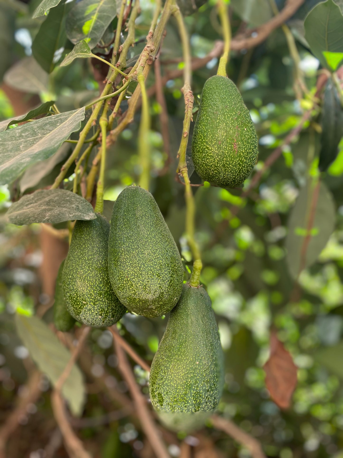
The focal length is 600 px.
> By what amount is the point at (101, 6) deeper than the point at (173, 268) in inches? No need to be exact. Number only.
6
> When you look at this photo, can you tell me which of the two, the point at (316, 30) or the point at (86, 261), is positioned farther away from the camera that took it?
point at (316, 30)
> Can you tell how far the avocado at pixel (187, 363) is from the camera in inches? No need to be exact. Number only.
19
